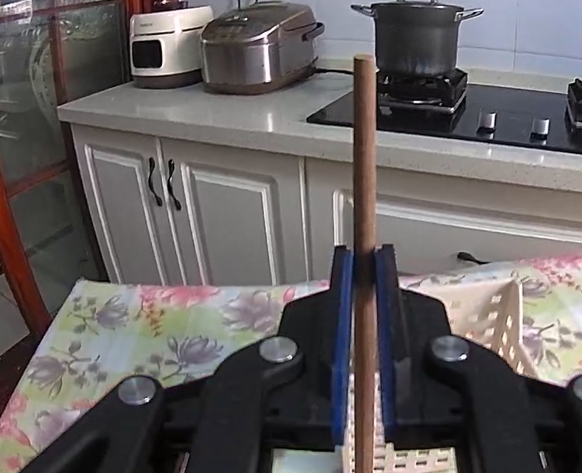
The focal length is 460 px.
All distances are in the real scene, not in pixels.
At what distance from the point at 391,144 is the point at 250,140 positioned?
0.930ft

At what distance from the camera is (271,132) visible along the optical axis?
0.849 metres

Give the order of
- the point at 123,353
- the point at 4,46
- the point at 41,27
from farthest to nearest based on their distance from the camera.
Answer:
the point at 41,27 → the point at 4,46 → the point at 123,353

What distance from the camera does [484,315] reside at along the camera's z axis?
33.9cm

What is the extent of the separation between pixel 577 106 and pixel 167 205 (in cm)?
96.2

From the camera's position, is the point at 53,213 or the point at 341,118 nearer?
the point at 341,118

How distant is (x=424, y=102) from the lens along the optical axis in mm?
895

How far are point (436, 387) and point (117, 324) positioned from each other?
52.1cm

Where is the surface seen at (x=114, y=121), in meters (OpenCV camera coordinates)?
(-0.446, -0.263, 1.055)

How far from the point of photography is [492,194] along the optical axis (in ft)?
2.351

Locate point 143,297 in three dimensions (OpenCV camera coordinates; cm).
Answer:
(-19.1, 8.4, 57.3)

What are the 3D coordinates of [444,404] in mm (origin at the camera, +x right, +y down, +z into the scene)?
(24, 29, 69)

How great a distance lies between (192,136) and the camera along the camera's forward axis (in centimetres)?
94.9

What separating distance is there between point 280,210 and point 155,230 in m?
0.420

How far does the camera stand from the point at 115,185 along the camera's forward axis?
1192 millimetres

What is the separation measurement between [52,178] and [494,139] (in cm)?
133.0

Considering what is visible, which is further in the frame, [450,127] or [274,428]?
[450,127]

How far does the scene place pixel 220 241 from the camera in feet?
3.588

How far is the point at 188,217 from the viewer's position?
3.614ft

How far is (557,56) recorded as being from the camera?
1.004 meters

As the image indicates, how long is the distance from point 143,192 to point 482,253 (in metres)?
0.823

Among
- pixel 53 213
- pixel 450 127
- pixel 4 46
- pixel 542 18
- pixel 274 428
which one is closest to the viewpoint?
pixel 274 428

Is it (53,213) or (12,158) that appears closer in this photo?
(12,158)
